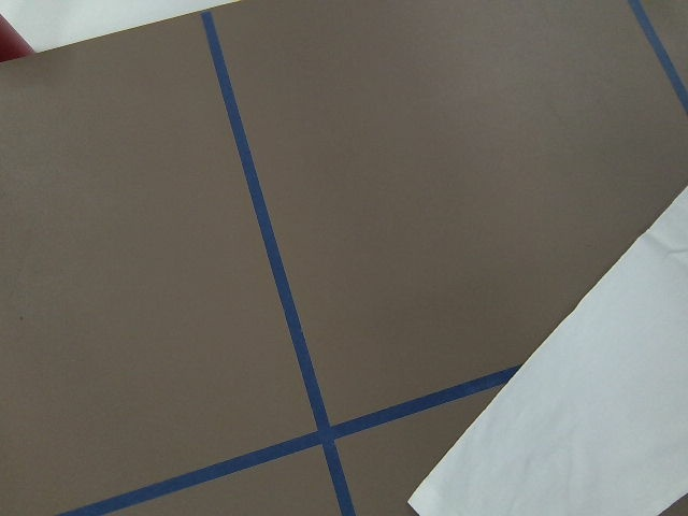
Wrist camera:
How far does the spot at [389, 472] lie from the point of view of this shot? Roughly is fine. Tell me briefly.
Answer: Looks like 38 centimeters.
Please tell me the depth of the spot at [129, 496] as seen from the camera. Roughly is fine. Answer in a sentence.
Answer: Its depth is about 37 centimeters.
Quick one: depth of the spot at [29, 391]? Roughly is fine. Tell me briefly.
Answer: 39 centimeters.
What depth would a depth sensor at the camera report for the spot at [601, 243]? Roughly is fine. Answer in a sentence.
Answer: It's 42 centimeters away.
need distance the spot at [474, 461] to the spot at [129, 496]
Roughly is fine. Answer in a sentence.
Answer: They're about 26 centimeters apart.
